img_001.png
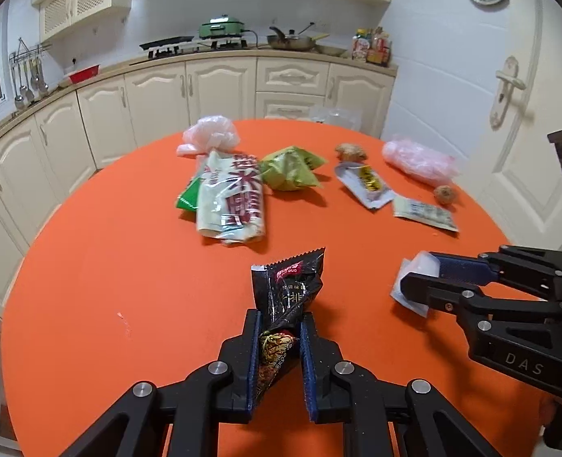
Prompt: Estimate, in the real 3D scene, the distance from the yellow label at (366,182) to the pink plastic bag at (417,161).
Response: 0.111 meters

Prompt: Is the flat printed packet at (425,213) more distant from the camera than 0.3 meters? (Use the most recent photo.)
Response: no

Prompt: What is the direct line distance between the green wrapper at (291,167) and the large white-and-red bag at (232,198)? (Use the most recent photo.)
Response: 0.066 meters

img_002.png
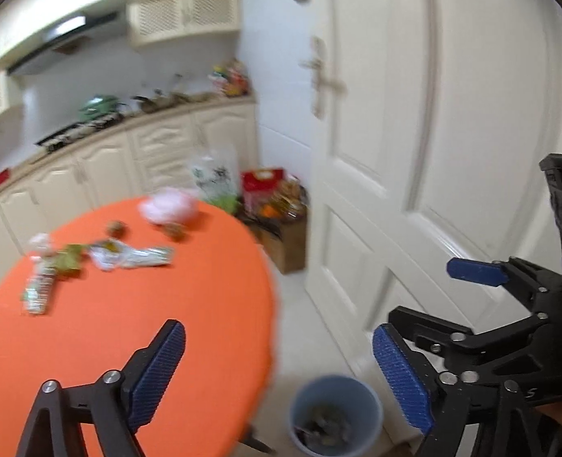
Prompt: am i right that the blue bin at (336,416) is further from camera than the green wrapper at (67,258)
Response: yes

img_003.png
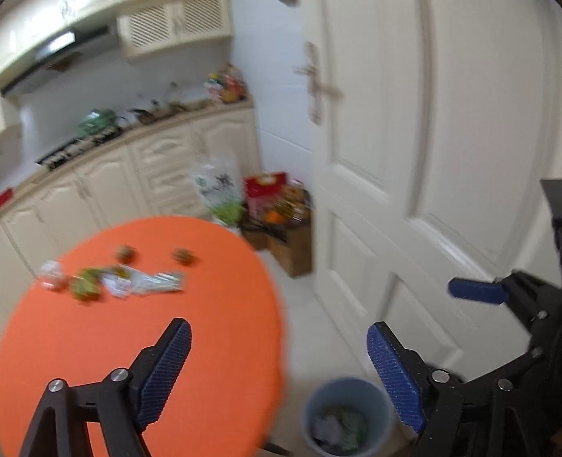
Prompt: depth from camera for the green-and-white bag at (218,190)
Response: 1.537 meters

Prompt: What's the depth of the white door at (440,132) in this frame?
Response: 0.320 meters

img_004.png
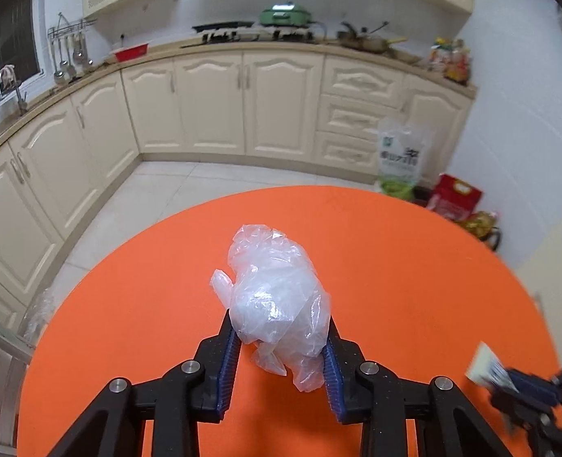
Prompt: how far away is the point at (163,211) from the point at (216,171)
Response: 0.407 meters

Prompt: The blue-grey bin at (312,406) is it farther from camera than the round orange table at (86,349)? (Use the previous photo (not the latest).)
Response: yes

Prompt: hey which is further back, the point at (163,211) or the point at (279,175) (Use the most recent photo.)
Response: the point at (279,175)

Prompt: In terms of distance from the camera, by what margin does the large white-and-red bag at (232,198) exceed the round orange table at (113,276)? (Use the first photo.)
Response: 0.051 meters

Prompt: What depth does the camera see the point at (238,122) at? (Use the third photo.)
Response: 1.482 meters

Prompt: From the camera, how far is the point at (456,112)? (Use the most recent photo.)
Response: 0.976 meters

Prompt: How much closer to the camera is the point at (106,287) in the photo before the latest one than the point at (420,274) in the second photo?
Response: 0.126 meters

